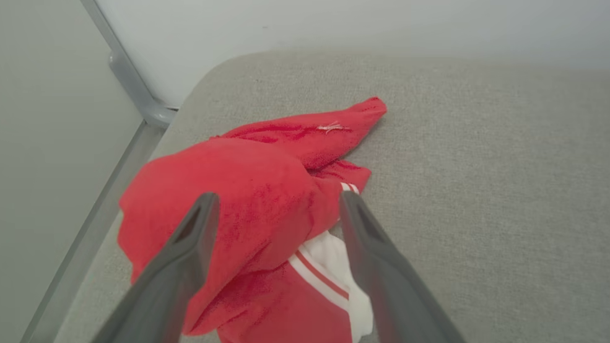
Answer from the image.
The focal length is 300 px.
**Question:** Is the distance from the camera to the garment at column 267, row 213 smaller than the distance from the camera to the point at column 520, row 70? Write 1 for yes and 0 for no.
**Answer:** 1

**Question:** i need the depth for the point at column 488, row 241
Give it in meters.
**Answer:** I'd say 0.215 m.

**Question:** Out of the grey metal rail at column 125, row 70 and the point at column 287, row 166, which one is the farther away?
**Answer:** I'd go with the grey metal rail at column 125, row 70.

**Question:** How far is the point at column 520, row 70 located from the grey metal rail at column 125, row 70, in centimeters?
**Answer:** Around 73.1 cm.

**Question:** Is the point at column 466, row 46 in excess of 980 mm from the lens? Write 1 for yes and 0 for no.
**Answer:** 0

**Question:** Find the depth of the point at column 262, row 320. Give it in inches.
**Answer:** 6.3 in.

